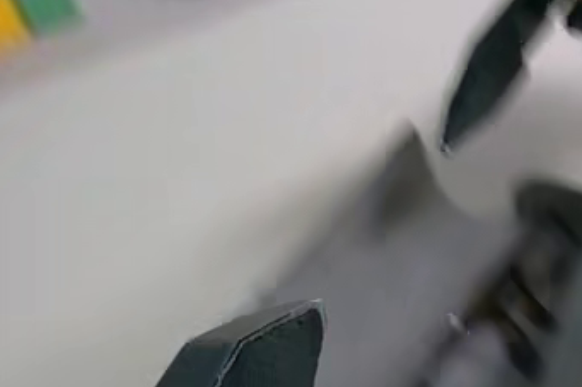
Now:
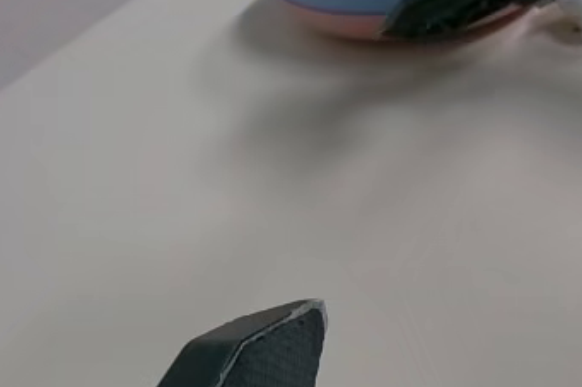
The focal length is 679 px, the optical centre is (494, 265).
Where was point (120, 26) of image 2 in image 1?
out of view
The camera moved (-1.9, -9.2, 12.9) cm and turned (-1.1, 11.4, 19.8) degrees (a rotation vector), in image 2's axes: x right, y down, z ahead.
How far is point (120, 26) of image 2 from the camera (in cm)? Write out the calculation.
In image 1: out of view, so can't triangulate
Depth by eye ≈ 47.9 cm
